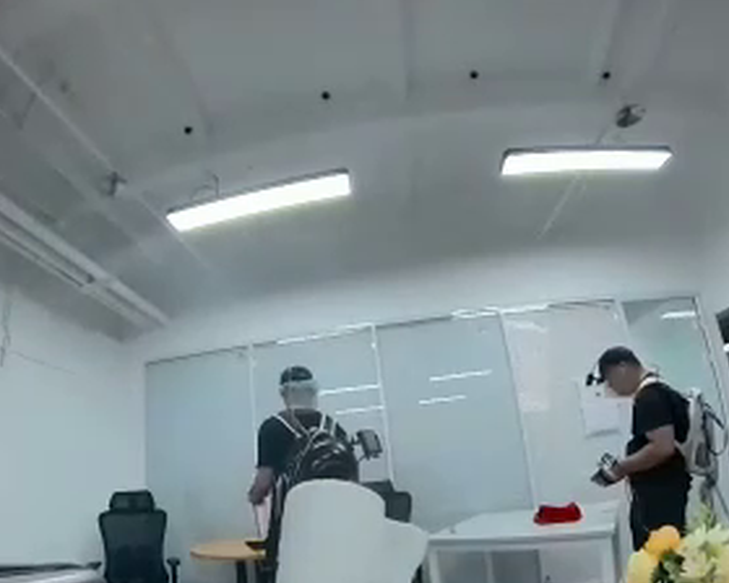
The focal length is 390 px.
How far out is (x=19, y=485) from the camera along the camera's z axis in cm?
175.6

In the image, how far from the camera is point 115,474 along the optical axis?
256.7 cm

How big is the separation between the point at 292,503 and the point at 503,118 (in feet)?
11.291

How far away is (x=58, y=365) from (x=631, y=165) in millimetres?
4275

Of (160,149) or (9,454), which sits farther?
(160,149)

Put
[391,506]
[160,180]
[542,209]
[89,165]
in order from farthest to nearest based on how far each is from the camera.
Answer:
[542,209] > [160,180] > [89,165] > [391,506]

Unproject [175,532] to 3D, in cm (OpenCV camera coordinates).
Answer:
(-152.5, 186.9, 253.1)

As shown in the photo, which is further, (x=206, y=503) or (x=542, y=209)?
(x=542, y=209)

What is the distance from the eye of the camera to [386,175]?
3.457 m

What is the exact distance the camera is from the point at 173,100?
263.3 cm

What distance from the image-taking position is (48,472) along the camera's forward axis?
200.1cm

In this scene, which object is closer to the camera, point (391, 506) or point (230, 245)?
point (391, 506)

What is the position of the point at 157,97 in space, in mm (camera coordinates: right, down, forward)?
(-1390, -1433, 2580)

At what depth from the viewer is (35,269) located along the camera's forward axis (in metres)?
2.493

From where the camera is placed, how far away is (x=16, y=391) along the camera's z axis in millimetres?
2017

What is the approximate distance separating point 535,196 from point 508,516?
2844 mm

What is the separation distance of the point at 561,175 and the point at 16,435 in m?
4.691

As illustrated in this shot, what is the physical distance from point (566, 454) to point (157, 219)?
3760mm

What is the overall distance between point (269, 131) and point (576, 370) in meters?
3.042

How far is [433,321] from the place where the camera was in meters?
3.266

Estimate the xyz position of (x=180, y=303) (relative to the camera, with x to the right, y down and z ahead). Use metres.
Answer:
(-1.708, 0.052, 3.513)

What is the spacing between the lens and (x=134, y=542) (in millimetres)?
2035

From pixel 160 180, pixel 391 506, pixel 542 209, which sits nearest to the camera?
pixel 391 506
